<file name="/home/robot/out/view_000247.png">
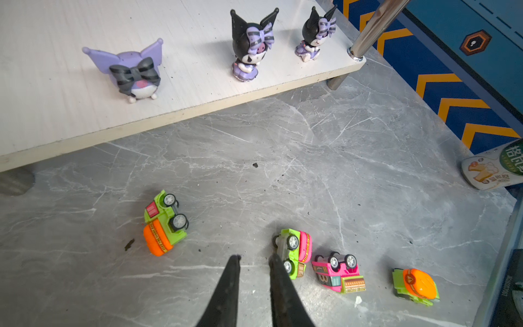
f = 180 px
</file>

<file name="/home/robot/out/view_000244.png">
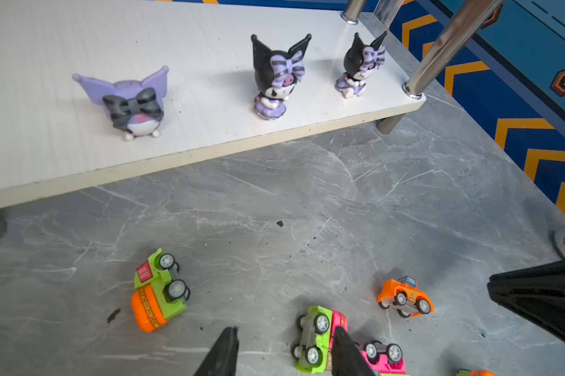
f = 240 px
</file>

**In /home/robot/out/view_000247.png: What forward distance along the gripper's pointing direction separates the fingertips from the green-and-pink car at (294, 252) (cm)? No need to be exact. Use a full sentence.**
The forward offset of the green-and-pink car at (294, 252) from the gripper's fingertips along the gripper's axis is 7 cm.

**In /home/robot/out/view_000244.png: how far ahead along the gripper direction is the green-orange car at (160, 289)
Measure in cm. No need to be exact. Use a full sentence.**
Measured along the approach axis, the fingertips are short of the green-orange car at (160, 289) by 7 cm.

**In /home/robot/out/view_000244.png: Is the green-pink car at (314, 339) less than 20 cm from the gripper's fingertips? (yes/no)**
yes

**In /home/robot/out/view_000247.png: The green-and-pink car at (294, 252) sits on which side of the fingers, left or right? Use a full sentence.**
The side of the gripper that the green-and-pink car at (294, 252) is on is the right.

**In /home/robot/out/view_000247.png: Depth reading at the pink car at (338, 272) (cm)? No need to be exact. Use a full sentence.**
The pink car at (338, 272) lies at roughly 19 cm from the camera.

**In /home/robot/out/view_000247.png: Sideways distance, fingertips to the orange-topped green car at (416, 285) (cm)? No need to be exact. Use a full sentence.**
The sideways correction needed to align the end effector with the orange-topped green car at (416, 285) is 18 cm right.

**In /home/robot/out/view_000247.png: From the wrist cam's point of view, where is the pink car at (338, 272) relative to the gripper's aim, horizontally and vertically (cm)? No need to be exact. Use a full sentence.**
The alignment correction needed for the pink car at (338, 272) in the gripper's frame is 9 cm right and 10 cm down.

